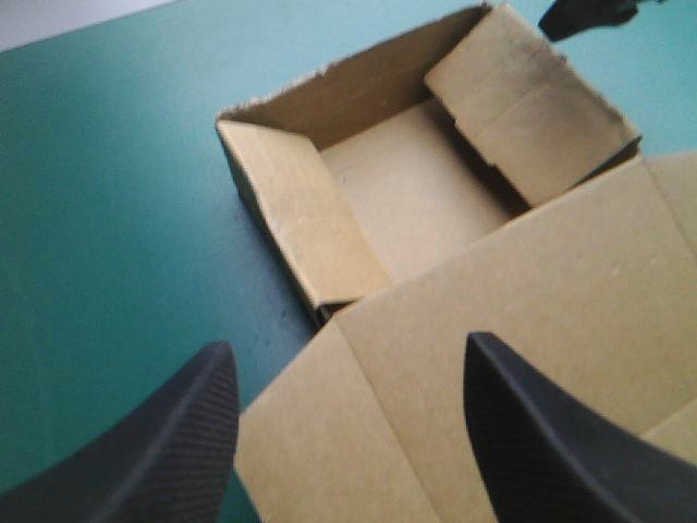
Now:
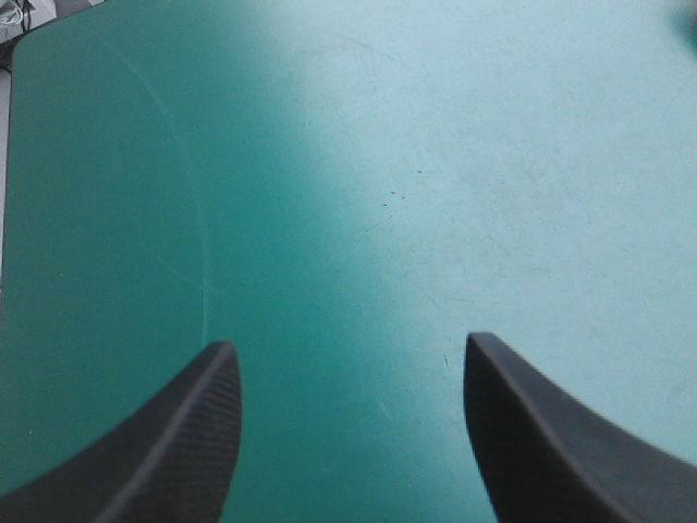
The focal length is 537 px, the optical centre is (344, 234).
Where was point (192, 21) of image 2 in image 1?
[20, 123]
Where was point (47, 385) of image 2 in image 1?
out of view
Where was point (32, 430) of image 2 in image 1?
out of view
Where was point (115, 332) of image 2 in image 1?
out of view
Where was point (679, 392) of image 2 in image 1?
out of view
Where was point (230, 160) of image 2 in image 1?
[71, 306]
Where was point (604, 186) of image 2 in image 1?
hidden
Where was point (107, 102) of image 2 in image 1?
out of view
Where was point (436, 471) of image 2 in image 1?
out of view
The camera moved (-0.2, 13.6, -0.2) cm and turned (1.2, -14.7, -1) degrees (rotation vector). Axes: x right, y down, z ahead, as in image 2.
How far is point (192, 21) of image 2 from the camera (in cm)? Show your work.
Match in image 1: (20, 123)
Lens distortion: small
With the camera's turn undone = (20, 123) rotated by (-1.2, 14.7, 1) degrees = (188, 142)
Parallax in y = 142 - 21 = 121 px
Pixels from centre = 142 - 234 = -92 px
Depth = (focal length · move down - pixels from centre · move ahead) / parallax = (537 · 13.6 - (-92) · (-0.2)) / 121 = (7303.2 - 18.4) / 121 = 7284.8 / 121 = 60.2 cm
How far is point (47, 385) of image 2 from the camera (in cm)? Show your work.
Match in image 1: out of view, so can't triangulate
Estimated depth ≈ 42.9 cm
